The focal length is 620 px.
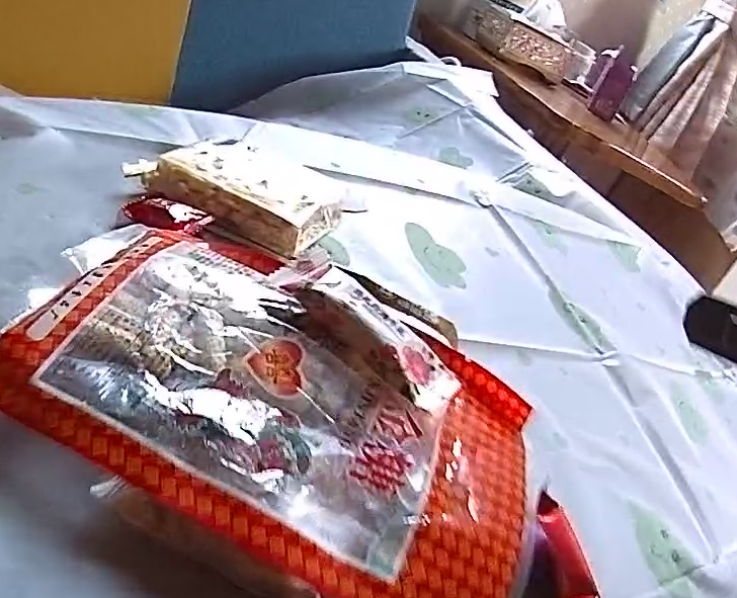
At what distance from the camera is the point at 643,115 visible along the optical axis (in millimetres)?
1562

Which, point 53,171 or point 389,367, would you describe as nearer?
point 389,367

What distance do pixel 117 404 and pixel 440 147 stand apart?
72.3 centimetres

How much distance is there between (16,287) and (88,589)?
144 mm

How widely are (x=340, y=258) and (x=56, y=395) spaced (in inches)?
8.50

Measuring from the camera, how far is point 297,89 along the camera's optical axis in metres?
0.949

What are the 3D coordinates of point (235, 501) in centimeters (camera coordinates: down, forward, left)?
(6.1, 17.7, 4.0)

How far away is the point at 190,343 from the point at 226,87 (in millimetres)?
823

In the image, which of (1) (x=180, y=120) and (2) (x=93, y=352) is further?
(1) (x=180, y=120)

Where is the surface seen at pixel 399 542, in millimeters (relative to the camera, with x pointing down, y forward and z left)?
(76, 188, -12)

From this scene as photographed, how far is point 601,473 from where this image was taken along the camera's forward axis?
329 millimetres

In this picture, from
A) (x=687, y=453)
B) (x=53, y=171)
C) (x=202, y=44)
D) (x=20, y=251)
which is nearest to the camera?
(x=20, y=251)

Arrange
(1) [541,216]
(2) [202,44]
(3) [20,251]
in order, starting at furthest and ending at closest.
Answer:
(2) [202,44], (1) [541,216], (3) [20,251]

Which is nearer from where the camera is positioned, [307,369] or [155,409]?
[155,409]

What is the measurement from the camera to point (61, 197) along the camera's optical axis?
303 millimetres

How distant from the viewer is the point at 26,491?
17.0 centimetres

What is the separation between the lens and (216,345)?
0.721 feet

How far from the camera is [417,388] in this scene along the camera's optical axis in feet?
0.771

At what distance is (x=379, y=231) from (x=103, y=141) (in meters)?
0.186

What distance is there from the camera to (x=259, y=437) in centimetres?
19.8

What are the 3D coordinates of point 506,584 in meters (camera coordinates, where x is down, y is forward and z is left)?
(0.092, 0.193, -0.051)

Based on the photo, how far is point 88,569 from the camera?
16.0 cm

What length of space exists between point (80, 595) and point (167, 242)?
15.7 cm
